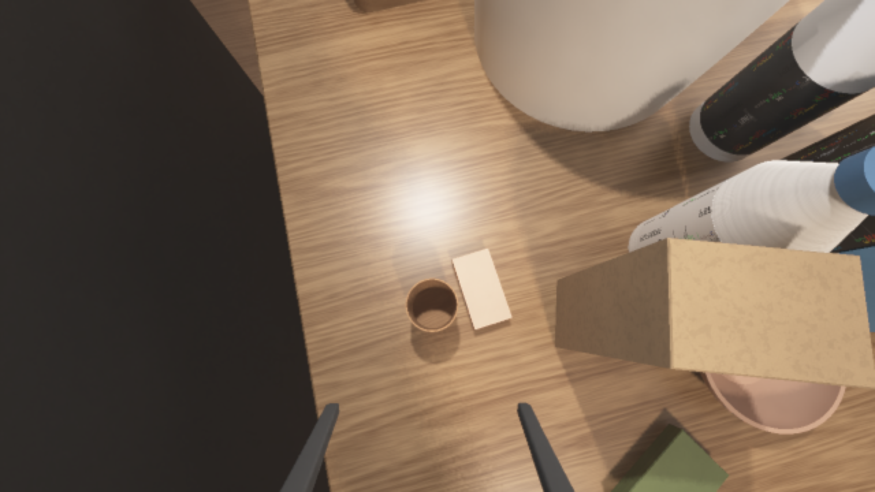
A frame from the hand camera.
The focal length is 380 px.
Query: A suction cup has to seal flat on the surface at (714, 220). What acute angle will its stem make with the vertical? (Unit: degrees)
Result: 90
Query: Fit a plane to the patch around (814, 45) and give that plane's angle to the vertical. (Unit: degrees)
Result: 0
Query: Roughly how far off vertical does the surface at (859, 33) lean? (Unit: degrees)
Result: 29
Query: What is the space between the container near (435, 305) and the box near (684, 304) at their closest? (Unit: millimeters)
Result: 87
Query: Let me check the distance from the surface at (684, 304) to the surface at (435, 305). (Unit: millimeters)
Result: 194
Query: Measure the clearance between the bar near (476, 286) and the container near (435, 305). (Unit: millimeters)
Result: 9
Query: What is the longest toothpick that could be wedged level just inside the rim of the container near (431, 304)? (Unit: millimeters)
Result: 37
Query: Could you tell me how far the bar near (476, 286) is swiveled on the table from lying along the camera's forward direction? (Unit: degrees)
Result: 17
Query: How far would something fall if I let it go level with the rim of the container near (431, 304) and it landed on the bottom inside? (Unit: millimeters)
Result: 47
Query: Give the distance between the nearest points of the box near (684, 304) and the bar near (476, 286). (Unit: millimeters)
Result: 40
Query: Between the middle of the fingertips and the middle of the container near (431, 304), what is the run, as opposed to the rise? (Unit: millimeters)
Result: 47
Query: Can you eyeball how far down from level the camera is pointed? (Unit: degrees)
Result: 78
